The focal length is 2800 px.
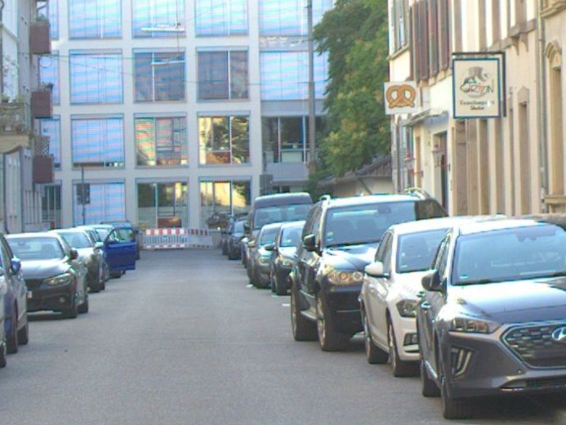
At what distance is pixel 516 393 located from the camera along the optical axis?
788 inches

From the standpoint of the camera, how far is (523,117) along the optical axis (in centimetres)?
4876

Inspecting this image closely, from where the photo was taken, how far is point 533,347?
788 inches

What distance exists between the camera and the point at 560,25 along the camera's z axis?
41963 mm

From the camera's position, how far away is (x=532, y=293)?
808 inches

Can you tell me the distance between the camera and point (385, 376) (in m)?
26.7

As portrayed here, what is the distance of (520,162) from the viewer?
161 feet
